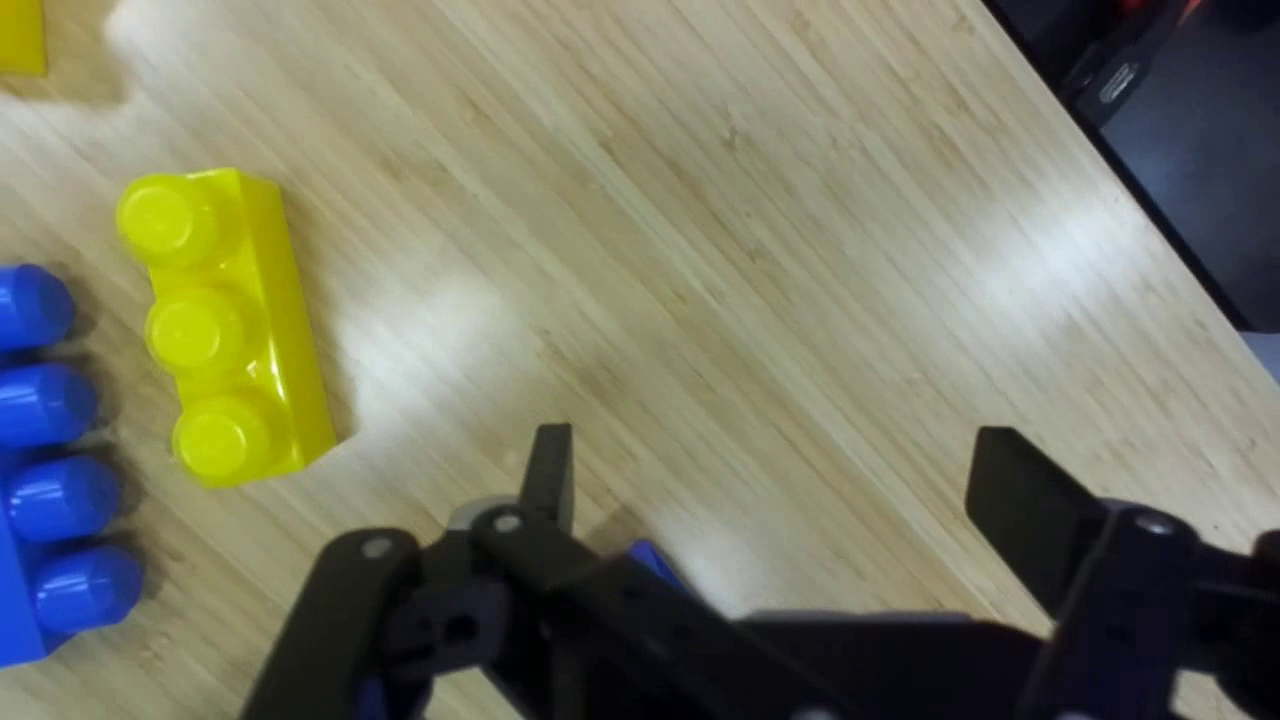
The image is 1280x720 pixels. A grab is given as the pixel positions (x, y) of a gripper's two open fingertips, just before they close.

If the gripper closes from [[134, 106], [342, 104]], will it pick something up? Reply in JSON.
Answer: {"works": false, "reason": "misses"}

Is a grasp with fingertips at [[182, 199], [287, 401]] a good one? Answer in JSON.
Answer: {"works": false, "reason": "finger_hits_object"}

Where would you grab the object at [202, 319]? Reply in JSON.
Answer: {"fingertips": [[137, 403], [330, 257]]}

